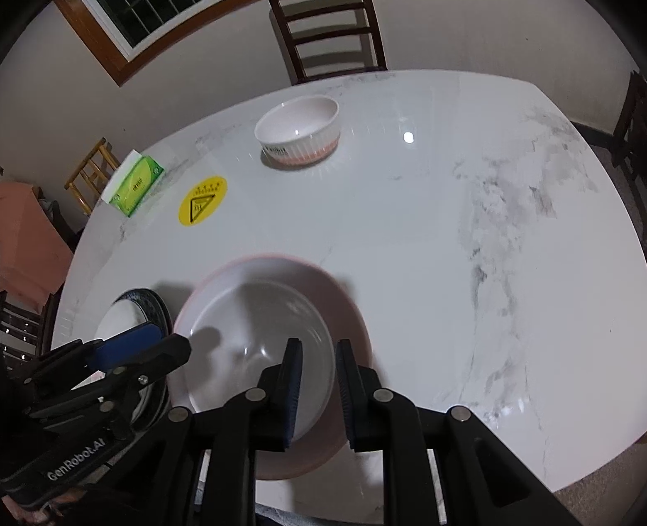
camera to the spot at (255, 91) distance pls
~36.9 in
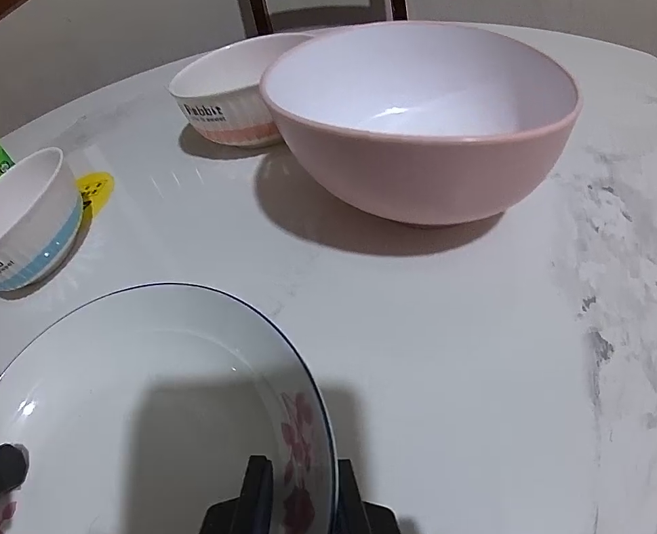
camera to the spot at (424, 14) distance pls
~37.0 in
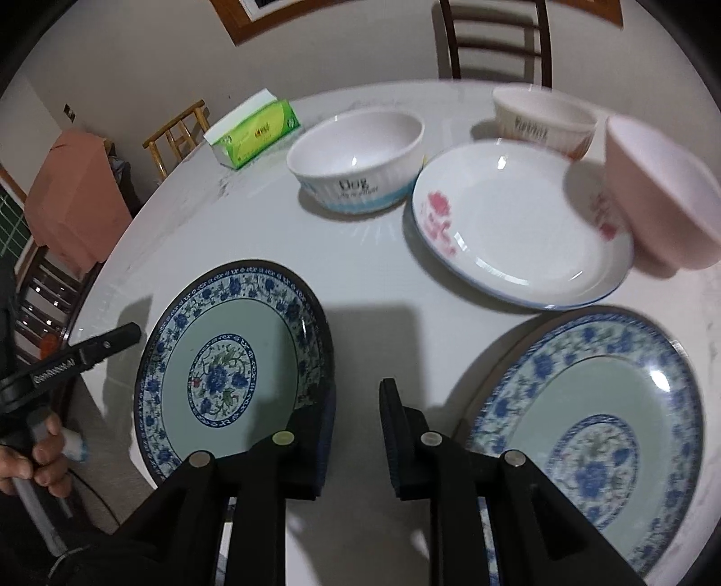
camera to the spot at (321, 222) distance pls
~9.4 in
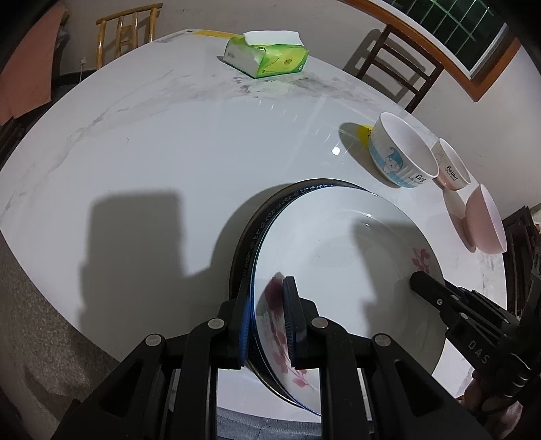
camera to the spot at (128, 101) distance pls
~8.0 in
